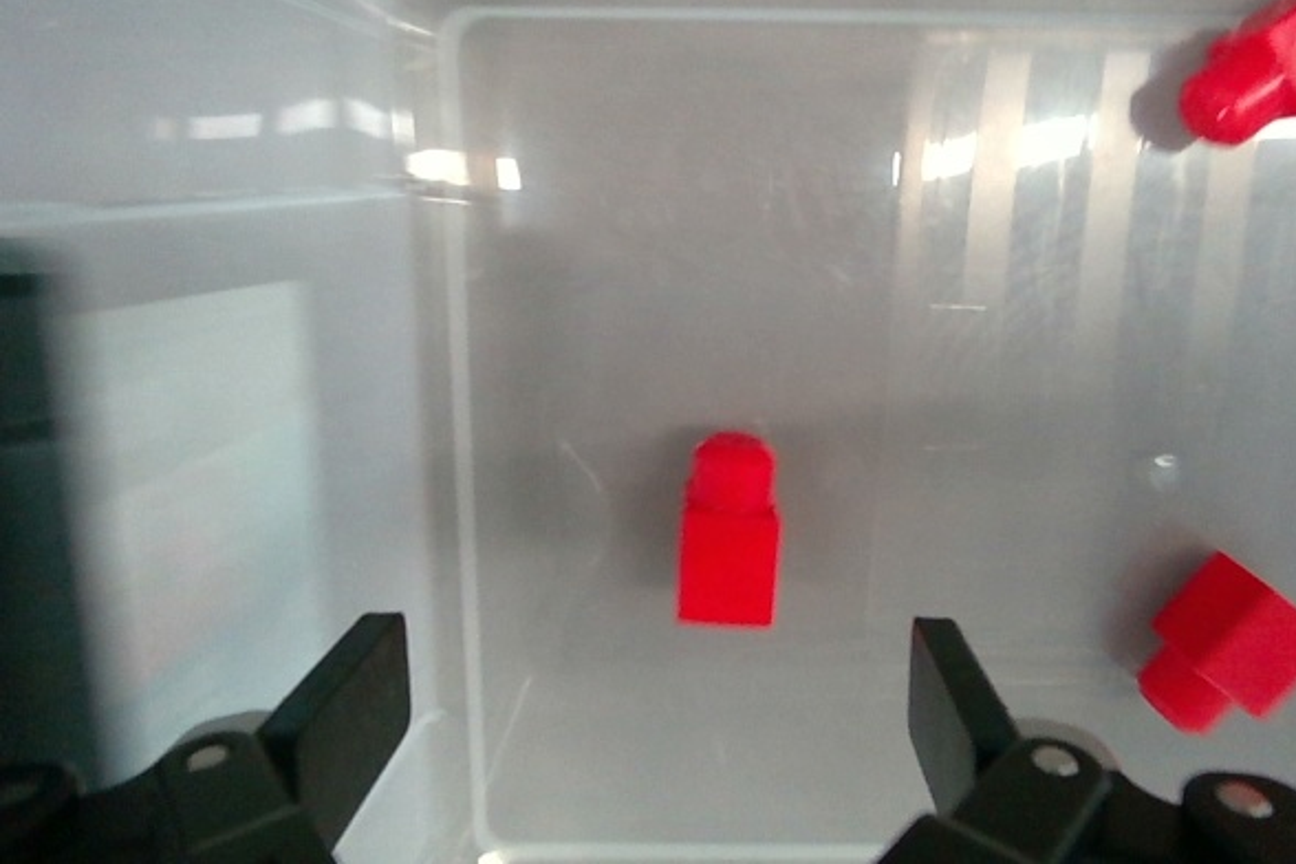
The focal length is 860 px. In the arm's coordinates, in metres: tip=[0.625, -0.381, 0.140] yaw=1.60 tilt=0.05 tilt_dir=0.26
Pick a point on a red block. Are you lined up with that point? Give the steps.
Red block: at (732, 521)
Spot straight below the gripper: (678, 467)
Error right in the picture ≈ 0.018 m
Error up in the picture ≈ -0.007 m
Picture right, in the arm's axes = (cos(yaw), sin(yaw)) = (cos(1.60), sin(1.60)) = (-0.029, 1.000)
Picture up, in the arm's axes = (-sin(yaw), cos(yaw)) = (-1.000, -0.029)
Move = error right × picture right + error up × picture up = 0.018 × (-0.029, 1.000) + (-0.007) × (-1.000, -0.029) = (0.006, 0.018) m
Goal = tip + move = (0.625, -0.381) + (0.006, 0.018) = (0.631, -0.363) m
Length of the move = √(0.006² + 0.018²) = 0.019 m
Lined up (within 0.02 m)? 0.019 < 0.02, so yes
